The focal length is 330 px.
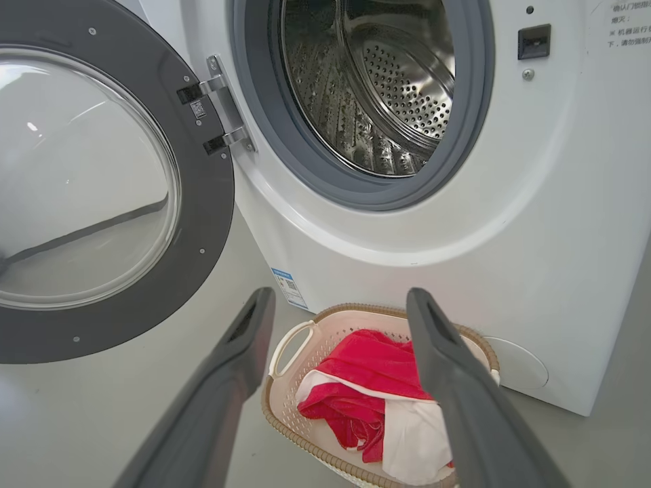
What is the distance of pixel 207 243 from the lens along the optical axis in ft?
1.726

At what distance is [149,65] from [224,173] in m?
0.169

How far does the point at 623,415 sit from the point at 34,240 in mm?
779

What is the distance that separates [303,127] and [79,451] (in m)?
0.735

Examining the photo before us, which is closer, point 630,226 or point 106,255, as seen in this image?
point 630,226

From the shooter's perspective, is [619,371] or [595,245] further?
[619,371]

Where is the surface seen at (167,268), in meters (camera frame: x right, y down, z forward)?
(-0.233, 0.037, 0.495)

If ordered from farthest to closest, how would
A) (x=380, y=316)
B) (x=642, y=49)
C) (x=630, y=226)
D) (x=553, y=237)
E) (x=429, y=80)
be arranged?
(x=429, y=80), (x=380, y=316), (x=553, y=237), (x=630, y=226), (x=642, y=49)

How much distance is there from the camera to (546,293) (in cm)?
34.4

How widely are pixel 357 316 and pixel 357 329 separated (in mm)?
24

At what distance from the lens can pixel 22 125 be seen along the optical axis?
358 mm

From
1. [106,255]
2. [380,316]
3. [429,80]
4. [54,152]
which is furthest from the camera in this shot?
[429,80]

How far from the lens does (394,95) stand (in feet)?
2.167

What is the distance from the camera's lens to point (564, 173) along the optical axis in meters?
0.266

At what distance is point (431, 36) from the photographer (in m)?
0.594

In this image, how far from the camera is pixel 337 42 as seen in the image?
62.6 centimetres

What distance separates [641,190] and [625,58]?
0.097m

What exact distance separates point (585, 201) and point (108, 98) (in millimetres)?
515

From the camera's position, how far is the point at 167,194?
47.3 centimetres

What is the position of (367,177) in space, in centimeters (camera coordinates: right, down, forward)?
(6.2, -9.8, 48.8)

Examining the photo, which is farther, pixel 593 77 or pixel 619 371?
pixel 619 371

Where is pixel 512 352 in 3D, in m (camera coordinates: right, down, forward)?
(0.244, 0.143, 0.429)

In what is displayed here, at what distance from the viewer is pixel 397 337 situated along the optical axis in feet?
1.717
